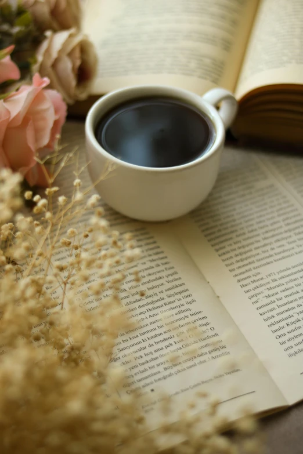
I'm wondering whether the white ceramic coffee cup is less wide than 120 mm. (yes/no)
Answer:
Yes
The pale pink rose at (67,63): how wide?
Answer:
52 mm
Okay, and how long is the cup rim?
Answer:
94 mm
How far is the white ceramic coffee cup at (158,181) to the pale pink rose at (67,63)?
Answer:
121 mm
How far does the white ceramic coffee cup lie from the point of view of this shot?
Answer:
387 mm
